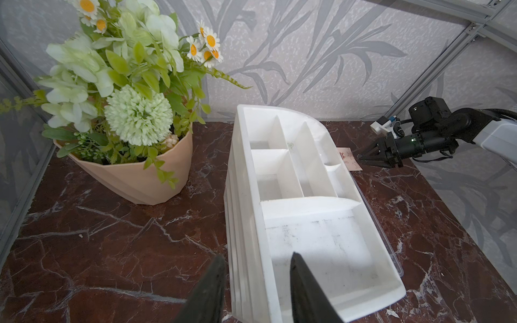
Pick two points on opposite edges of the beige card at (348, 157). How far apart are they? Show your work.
Real span ~ 8.9 cm
Edges: (342, 147), (356, 170)
Span in the image = sqrt((356 - 342)**2 + (170 - 147)**2) = 27 px
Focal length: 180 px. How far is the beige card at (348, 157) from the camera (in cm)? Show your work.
Distance = focal length * real span / span in the image = 180 * 8.9 / 27 = 59.3 cm
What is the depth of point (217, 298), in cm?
8.0
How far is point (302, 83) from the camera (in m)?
0.607
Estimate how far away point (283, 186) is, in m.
0.244
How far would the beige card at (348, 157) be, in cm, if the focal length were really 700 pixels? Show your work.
Distance = focal length * real span / span in the image = 700 * 8.9 / 27 = 230.7 cm
